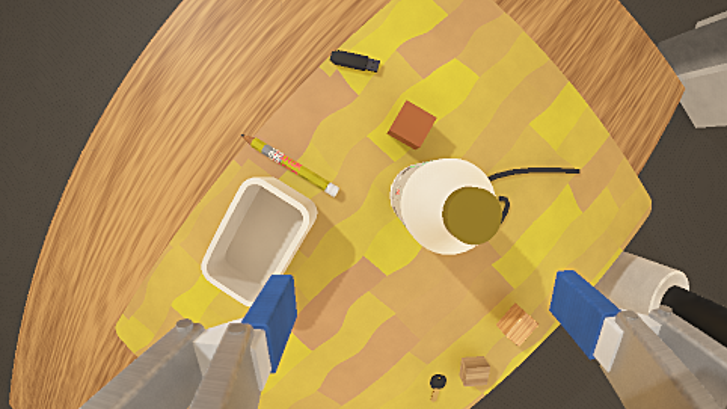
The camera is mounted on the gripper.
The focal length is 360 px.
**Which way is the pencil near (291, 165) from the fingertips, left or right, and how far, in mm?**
Left 98 millimetres.

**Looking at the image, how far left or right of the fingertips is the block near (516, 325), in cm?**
Right 12.9 centimetres.

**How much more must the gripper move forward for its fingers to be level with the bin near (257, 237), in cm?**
Approximately 22.5 centimetres.

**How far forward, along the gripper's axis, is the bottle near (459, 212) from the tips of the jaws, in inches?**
Approximately 2.7 inches.

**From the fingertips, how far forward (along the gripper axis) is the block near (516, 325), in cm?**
Approximately 19.3 centimetres.

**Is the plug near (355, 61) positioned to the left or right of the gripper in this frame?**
Left.

